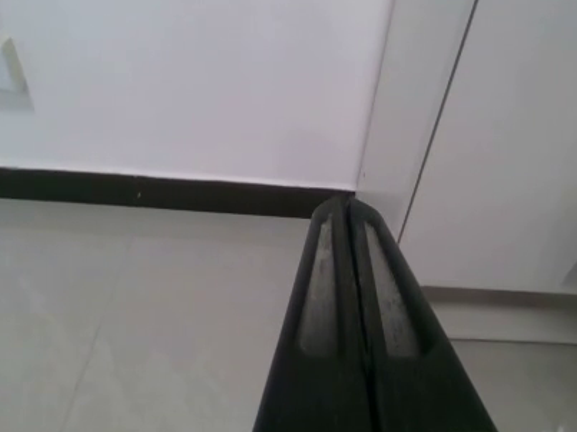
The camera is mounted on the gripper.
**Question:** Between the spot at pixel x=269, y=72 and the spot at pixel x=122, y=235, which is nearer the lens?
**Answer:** spot at pixel x=269, y=72

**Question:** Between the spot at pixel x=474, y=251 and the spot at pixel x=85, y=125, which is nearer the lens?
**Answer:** spot at pixel x=474, y=251

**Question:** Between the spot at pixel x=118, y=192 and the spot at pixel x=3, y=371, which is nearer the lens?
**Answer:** spot at pixel x=3, y=371

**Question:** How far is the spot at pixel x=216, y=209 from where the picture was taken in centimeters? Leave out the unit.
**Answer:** 85.6

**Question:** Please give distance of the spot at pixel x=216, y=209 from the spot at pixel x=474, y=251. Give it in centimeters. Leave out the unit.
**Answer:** 46.5

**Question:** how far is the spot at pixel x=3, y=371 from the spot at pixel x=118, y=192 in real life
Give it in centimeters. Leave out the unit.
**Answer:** 33.2

